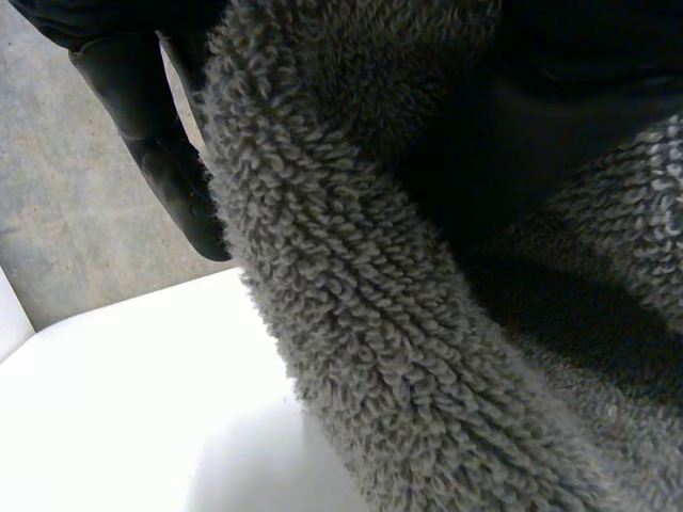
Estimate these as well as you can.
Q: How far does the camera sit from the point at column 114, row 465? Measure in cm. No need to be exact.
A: about 24 cm
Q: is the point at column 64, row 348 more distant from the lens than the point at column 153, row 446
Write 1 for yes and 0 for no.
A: 1
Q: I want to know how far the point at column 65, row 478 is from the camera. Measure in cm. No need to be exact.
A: about 24 cm
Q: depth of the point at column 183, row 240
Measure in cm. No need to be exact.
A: about 60 cm
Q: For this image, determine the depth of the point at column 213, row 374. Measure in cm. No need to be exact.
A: about 32 cm
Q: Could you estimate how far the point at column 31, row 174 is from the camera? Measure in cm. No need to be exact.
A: about 54 cm
